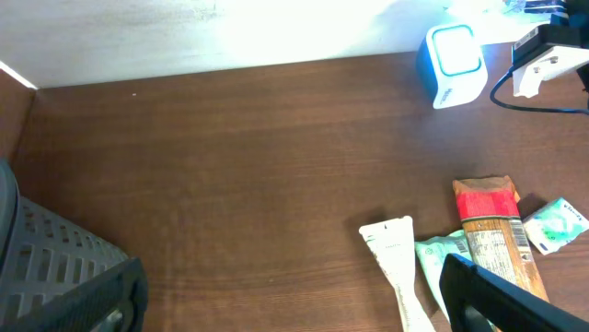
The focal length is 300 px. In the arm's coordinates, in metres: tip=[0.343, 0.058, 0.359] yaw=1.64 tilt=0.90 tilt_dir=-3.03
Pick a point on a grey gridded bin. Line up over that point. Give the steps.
Grey gridded bin: pixel (56, 254)
Where the gripper would land: (307, 299)
Error right in the picture ≈ -0.233 m
Error up in the picture ≈ 0.032 m
Picture right, in the arm's axes = (cos(yaw), sin(yaw)) = (cos(1.64), sin(1.64)) = (-0.069, 0.998)
Picture up, in the arm's axes = (-sin(yaw), cos(yaw)) = (-0.998, -0.069)
Move = error right × picture right + error up × picture up = -0.233 × (-0.069, 0.998) + 0.032 × (-0.998, -0.069) = (-0.016, -0.235) m
Target = tip + move = (0.343, 0.058) + (-0.016, -0.235) = (0.327, -0.177) m
Length of the move = √((-0.016)² + (-0.235)²) = 0.236 m
Already lined up (within 0.02 m)? 0.236 ≥ 0.02, so no
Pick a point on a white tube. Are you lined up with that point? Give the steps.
White tube: pixel (387, 235)
Where the gripper would land: (307, 299)
Error right in the picture ≈ 0.119 m
Error up in the picture ≈ 0.086 m
Picture right, in the arm's axes = (cos(yaw), sin(yaw)) = (cos(1.64), sin(1.64)) = (-0.069, 0.998)
Picture up, in the arm's axes = (-sin(yaw), cos(yaw)) = (-0.998, -0.069)
Move = error right × picture right + error up × picture up = 0.119 × (-0.069, 0.998) + 0.086 × (-0.998, -0.069) = (-0.094, 0.113) m
Target = tip + move = (0.343, 0.058) + (-0.094, 0.113) = (0.249, 0.171) m
Length of the move = √((-0.094)² + 0.113²) = 0.147 m
Lined up (within 0.02 m)? 0.147 ≥ 0.02, so no
